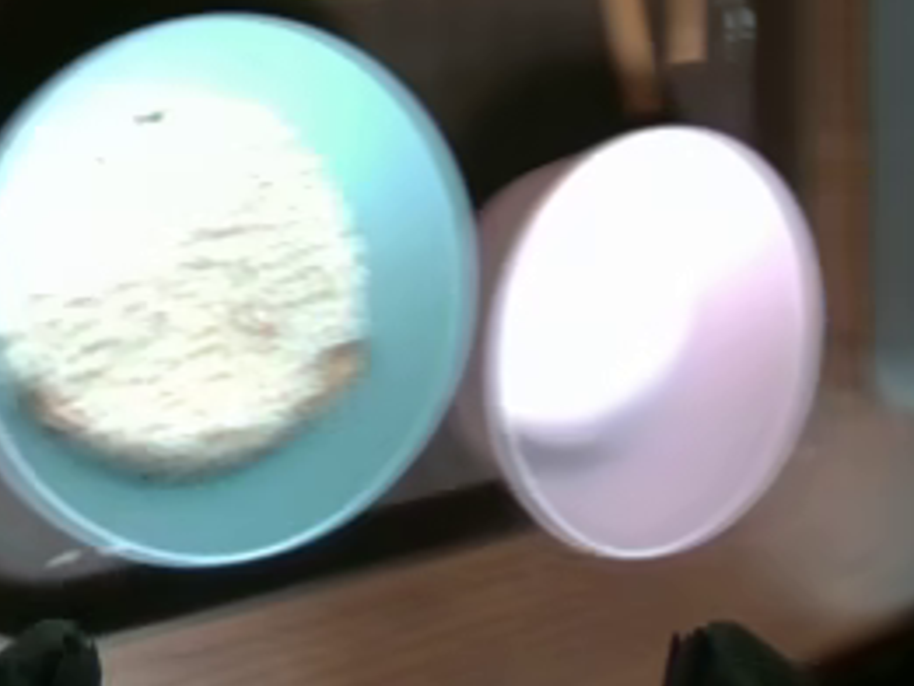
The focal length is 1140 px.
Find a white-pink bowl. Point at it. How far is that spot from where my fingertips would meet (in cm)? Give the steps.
Where the fingertips would meet: at (367, 684), depth ≈ 9.5 cm
White-pink bowl: at (646, 355), depth ≈ 36.0 cm
Forward = object depth − fingertip depth = 36.0 − 9.5 = 26.5 cm
Right of the fingertips ≈ 8.5 cm
Down from the fingertips ≈ -1.1 cm
Straight-line distance = √(forward² + right² + down²) = √(26.5² + 8.5² + (-1.1)²) = 27.9 cm
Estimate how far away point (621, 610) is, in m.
0.38
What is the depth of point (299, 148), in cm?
28.9
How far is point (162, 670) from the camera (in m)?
0.30
